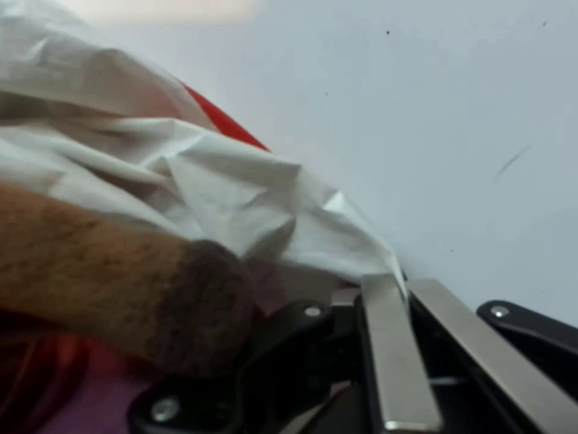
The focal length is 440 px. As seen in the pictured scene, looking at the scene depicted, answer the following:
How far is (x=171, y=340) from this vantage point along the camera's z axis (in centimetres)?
9.0

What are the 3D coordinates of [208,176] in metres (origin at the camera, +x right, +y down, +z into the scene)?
(-0.025, -0.012, 0.138)

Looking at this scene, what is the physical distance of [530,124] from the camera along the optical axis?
16.2 centimetres

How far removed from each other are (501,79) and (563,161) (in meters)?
0.039

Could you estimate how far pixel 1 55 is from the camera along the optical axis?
0.396 ft

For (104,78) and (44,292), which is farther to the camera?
(104,78)

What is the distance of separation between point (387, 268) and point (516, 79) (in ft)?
0.275

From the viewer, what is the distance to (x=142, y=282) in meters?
0.091

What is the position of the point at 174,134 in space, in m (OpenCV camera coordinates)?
(-0.035, -0.026, 0.138)

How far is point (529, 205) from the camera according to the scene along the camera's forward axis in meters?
0.167

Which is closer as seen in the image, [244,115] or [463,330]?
[463,330]

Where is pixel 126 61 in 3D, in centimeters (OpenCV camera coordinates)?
(-4.7, -4.5, 13.0)

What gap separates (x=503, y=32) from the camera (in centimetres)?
15.7

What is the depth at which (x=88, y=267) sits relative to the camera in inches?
3.58

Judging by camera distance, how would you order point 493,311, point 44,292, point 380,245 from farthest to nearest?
1. point 380,245
2. point 493,311
3. point 44,292

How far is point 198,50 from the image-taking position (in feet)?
0.532

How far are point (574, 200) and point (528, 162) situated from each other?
0.078 ft

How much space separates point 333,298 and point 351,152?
0.058 m

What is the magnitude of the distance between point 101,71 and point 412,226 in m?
0.119

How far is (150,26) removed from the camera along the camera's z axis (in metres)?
0.161

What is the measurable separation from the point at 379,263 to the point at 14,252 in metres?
0.106

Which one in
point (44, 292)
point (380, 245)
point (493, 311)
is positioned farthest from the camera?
point (380, 245)

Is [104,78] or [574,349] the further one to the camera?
[104,78]
